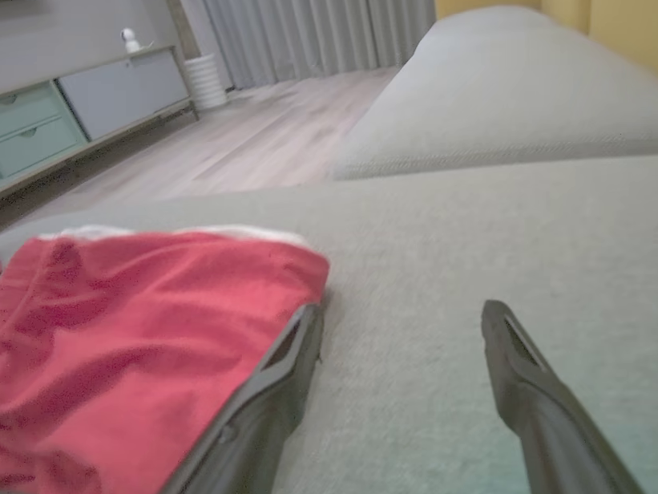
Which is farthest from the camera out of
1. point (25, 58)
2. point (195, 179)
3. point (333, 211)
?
point (25, 58)

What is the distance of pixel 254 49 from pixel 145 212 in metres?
3.803

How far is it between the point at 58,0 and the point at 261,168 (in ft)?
5.855

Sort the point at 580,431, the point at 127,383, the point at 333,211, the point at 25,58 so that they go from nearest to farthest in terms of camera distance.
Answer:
1. the point at 580,431
2. the point at 127,383
3. the point at 333,211
4. the point at 25,58

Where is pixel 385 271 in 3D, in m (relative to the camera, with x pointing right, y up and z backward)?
(0.035, -0.015, -0.243)

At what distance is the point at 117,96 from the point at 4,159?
29.26 inches

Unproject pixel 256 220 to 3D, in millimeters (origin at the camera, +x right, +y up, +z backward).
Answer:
(-62, 22, -362)

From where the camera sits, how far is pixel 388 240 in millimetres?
273

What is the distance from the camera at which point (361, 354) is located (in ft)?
0.631

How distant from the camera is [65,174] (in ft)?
8.384

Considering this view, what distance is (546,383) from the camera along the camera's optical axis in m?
0.070

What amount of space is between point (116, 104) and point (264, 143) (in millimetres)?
953

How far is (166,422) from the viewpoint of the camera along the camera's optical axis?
0.155 meters

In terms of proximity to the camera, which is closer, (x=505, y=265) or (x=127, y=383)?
(x=127, y=383)

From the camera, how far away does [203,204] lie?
44.9cm

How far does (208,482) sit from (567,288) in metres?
0.194

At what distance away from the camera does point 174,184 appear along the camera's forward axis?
1904 millimetres

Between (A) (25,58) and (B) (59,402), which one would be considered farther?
(A) (25,58)

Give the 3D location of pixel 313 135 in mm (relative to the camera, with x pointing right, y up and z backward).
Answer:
(-68, 559, -2089)

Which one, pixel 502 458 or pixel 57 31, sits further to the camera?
pixel 57 31

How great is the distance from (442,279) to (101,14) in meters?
3.302

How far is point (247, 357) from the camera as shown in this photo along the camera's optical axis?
6.97 inches

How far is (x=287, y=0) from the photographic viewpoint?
353.1 centimetres
